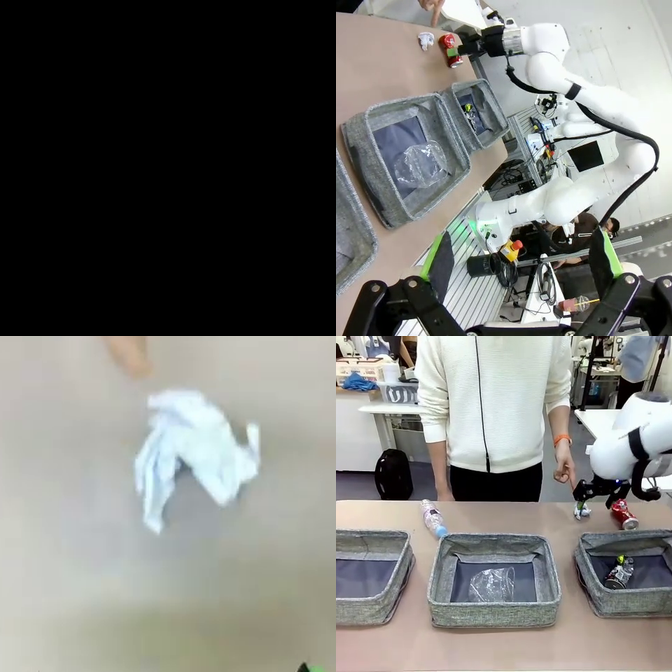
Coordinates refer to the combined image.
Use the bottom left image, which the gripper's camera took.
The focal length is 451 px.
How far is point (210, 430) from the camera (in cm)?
20.4
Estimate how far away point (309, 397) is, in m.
0.208
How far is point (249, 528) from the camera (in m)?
0.220
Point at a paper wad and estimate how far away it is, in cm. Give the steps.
Position in the image: (195, 453)
Edge pixels: (135, 463), (260, 457)
Size in the image = √((260 - 135)² + (463 - 457)²) = 125 px
True size ≈ 6.1 cm
Distance = focal length · true size / size in the image = 451 · 6.1 / 125 = 22.0 cm
